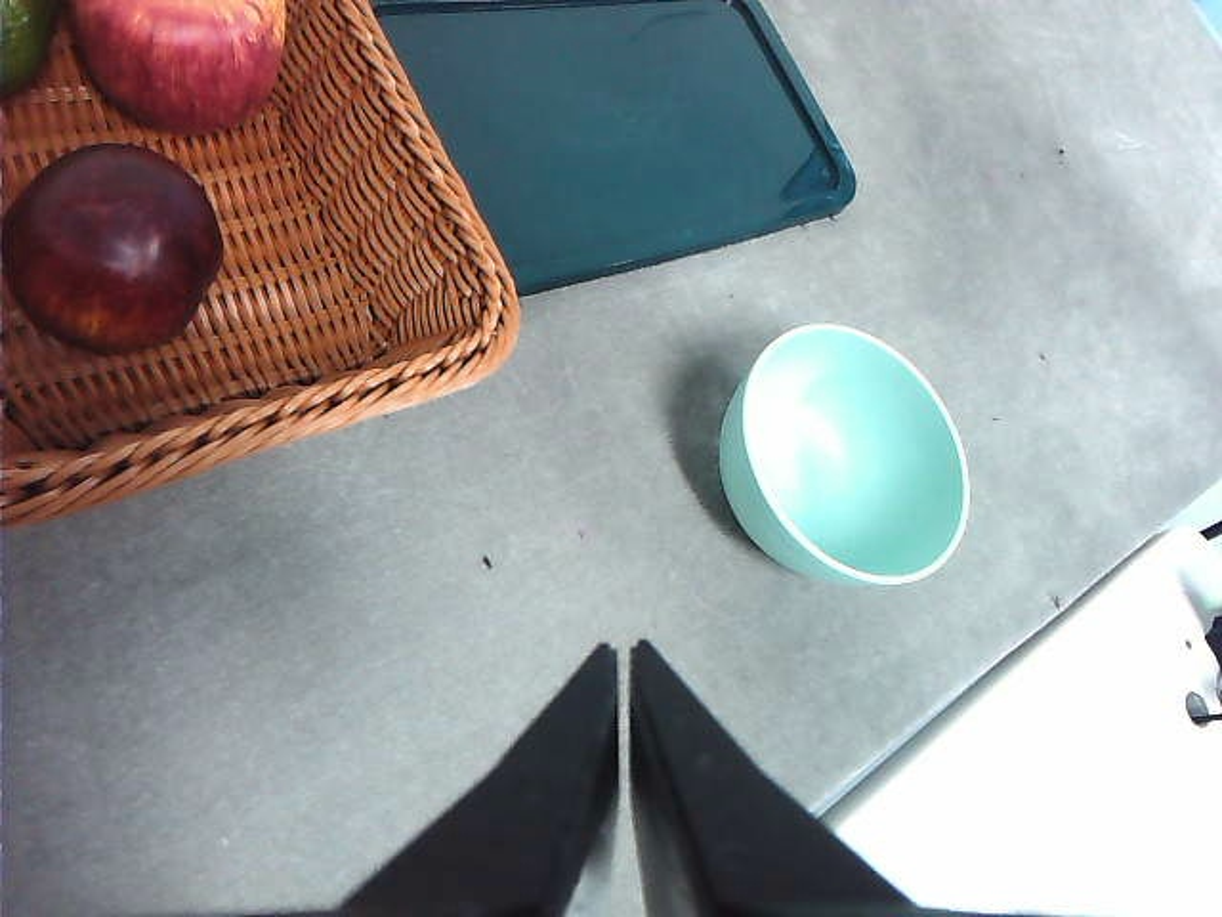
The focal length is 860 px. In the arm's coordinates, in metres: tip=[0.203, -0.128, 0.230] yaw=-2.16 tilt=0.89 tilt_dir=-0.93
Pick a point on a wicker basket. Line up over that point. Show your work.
Wicker basket: at (363, 327)
Where the gripper would land: (392, 805)
Offset right in the picture ≈ -0.035 m
Offset up in the picture ≈ 0.175 m
Picture right, in the arm's axes = (cos(yaw), sin(yaw)) = (cos(-2.16), sin(-2.16)) = (-0.556, -0.831)
Picture up, in the arm's axes = (-sin(yaw), cos(yaw)) = (0.831, -0.556)
Move = offset right · picture right + offset up · picture up = -0.035 · (-0.556, -0.831) + 0.175 · (0.831, -0.556) = (0.165, -0.068) m
New position = tip + move = (0.203, -0.128) + (0.165, -0.068) = (0.368, -0.196) m
Length of the move = √(0.165² + (-0.068)²) = 0.178 m
Lined up to begin with (within 0.02 m)? 0.178 ≥ 0.02, so no
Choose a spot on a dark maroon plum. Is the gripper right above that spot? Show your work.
Dark maroon plum: at (113, 243)
Where the gripper would land: (392, 805)
Offset right in the picture ≈ -0.110 m
Offset up in the picture ≈ 0.143 m
Picture right, in the arm's axes = (cos(yaw), sin(yaw)) = (cos(-2.16), sin(-2.16)) = (-0.556, -0.831)
Picture up, in the arm's axes = (-sin(yaw), cos(yaw)) = (0.831, -0.556)
Move = offset right · picture right + offset up · picture up = -0.110 · (-0.556, -0.831) + 0.143 · (0.831, -0.556) = (0.180, 0.012) m
New position = tip + move = (0.203, -0.128) + (0.180, 0.012) = (0.383, -0.116) m
Length of the move = √(0.180² + 0.012²) = 0.180 m
Lined up (within 0.02 m)? 0.180 ≥ 0.02, so no
